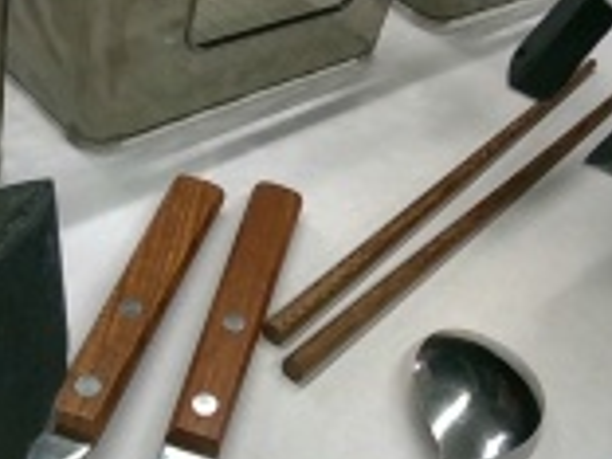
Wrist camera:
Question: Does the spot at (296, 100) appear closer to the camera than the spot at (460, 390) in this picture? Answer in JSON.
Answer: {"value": false}

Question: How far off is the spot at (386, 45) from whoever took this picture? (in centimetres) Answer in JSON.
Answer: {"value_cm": 38}

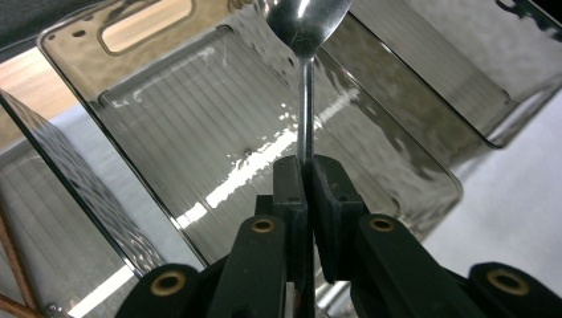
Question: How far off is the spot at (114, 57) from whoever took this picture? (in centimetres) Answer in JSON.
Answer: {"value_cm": 24}

